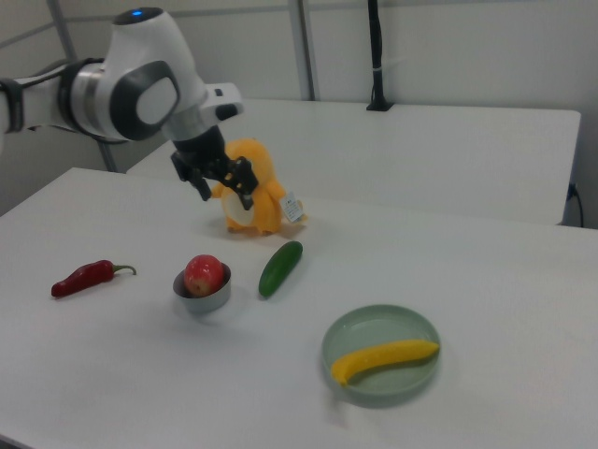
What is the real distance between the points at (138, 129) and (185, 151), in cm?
14.0
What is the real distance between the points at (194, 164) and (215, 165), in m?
0.035
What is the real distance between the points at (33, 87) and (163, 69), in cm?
16.5
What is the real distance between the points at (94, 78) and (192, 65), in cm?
13.8
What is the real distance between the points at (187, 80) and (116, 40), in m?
0.106
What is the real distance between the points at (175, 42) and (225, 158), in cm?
20.5
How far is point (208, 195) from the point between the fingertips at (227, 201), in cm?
4.3
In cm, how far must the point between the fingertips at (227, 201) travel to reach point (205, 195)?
4.4
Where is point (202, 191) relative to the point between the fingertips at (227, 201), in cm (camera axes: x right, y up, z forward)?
-4.4, 1.8, 0.4
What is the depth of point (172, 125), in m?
0.818
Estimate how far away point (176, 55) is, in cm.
75.7
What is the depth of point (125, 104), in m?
0.700
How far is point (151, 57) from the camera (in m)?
0.730
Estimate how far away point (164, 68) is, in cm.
73.8
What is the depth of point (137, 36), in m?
0.718
